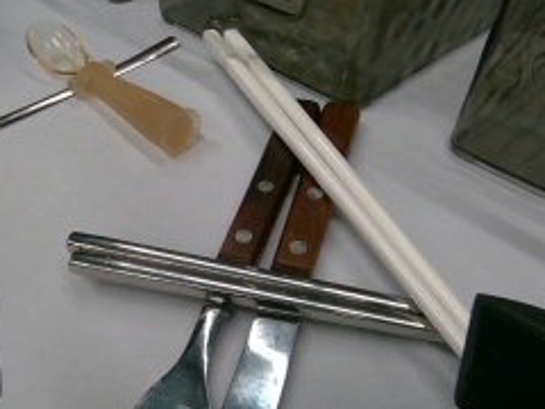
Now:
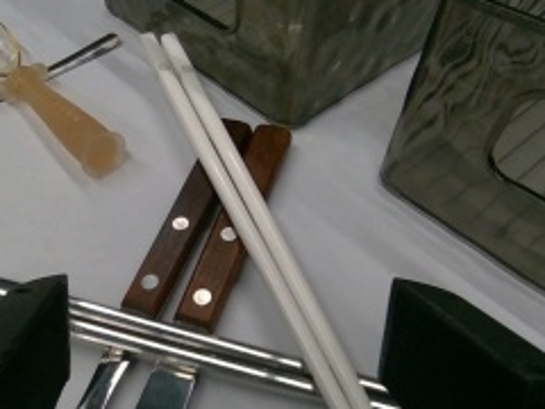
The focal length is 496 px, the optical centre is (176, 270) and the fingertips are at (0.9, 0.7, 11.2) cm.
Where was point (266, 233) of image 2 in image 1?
[351, 191]
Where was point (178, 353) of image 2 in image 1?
[279, 298]
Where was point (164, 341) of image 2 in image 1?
[264, 288]
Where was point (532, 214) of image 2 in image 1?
out of view
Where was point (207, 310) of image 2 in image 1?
[304, 258]
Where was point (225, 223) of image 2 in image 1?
[310, 185]
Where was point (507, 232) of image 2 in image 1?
out of view
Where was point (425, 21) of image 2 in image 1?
[480, 5]
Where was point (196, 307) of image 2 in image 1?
[293, 257]
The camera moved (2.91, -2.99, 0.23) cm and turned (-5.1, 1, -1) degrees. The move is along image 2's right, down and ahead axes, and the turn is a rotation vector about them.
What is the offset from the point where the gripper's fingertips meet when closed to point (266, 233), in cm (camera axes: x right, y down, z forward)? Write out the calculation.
In image 1: (351, 191)
Lens distortion: small
With the camera's turn undone = (351, 191) rotated by (5.1, -1, 1) degrees = (346, 149)
Parallax in y = 149 - 233 = -84 px
Pixels from centre = 149 - 270 = -121 px
Depth = (focal length * move down - pixels from centre * move ahead) / parallax = (496 * (-2.99) - (-121) * 0.23) / (-84) = (-1483.04 - (-27.83)) / (-84) = -1455.21 / (-84) = 17.3 cm
Right of the camera = (x - centre x) * depth / focal length = (266 - 176) * 17.3 / 496 = 3.1 cm
Down from the camera = (y - centre y) * depth / focal length = (233 - 270) * 17.3 / 496 = -1.3 cm
From the fingertips = (right, down, depth) - fingertips = (3.1, -1.3, 17.3) - (0.9, 0.7, 11.2) = (2.2, -2.0, 6.1) cm
Between the fingers? no
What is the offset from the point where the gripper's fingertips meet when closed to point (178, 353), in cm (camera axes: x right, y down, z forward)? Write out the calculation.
In image 1: (279, 298)
Lens distortion: small
With the camera's turn undone = (279, 298) rotated by (5.1, -1, 1) degrees = (270, 256)
Parallax in y = 256 - 353 = -97 px
Pixels from centre = 256 - 270 = -14 px
Depth = (focal length * move down - pixels from centre * move ahead) / parallax = (496 * (-2.99) - (-14) * 0.23) / (-97) = (-1483.04 - (-3.22)) / (-97) = -1479.82 / (-97) = 15.3 cm
Right of the camera = (x - centre x) * depth / focal length = (178 - 176) * 15.3 / 496 = 0.1 cm
Down from the camera = (y - centre y) * depth / focal length = (353 - 270) * 15.3 / 496 = 2.6 cm
From the fingertips = (right, down, depth) - fingertips = (0.1, 2.6, 15.3) - (0.9, 0.7, 11.2) = (-0.8, 1.9, 4.1) cm
Between the fingers? no
